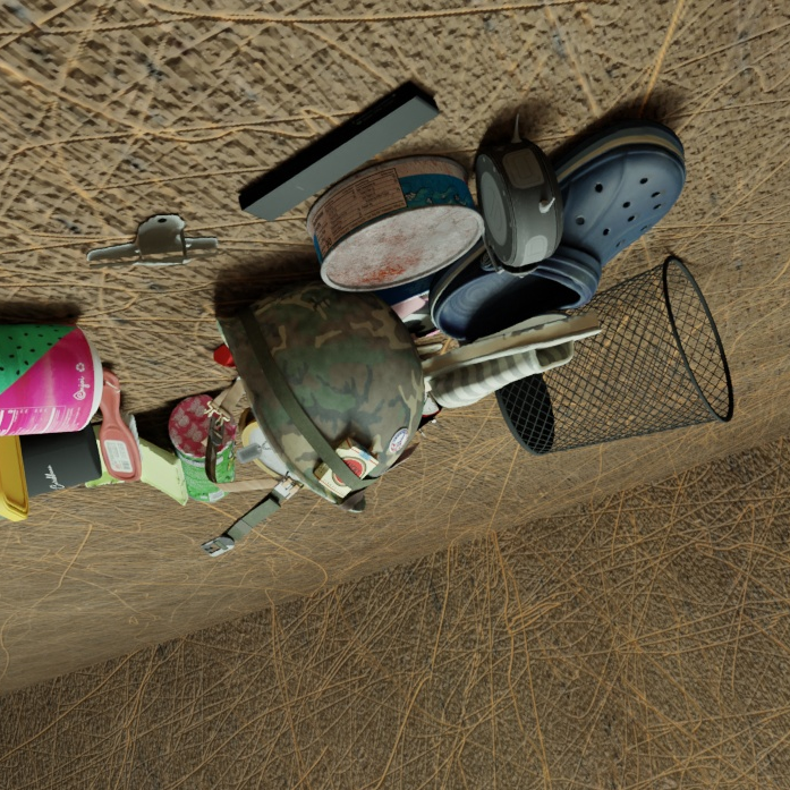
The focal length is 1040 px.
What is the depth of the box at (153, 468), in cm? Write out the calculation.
Opposite edges: (85, 483), (187, 502)
True size across the view ≈ 11.9 cm
Apparent size = √((187 − 85)² + (502 − 483)²) = 104 px
Depth = focal length × true size / apparent size = 1040 × 11.9 / 104 = 119.0 cm
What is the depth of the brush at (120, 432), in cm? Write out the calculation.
Opposite edges: (103, 369), (126, 481)
True size across the view ≈ 11.4 cm
Apparent size = √((126 − 103)² + (481 − 369)²) = 114 px
Depth = focal length × true size / apparent size = 1040 × 11.4 / 114 = 104.0 cm
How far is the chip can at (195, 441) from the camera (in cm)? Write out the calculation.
Opposite edges: (188, 397), (220, 499)
True size across the view ≈ 12.6 cm
Apparent size = √((220 − 188)² + (499 − 397)²) = 107 px
Depth = focal length × true size / apparent size = 1040 × 12.6 / 107 = 122.5 cm
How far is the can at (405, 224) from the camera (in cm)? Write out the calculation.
Opposite edges: (315, 250), (471, 195)
True size across the view ≈ 12.8 cm
Apparent size = √((471 − 315)² + (250 − 195)²) = 165 px
Depth = focal length × true size / apparent size = 1040 × 12.8 / 165 = 80.7 cm
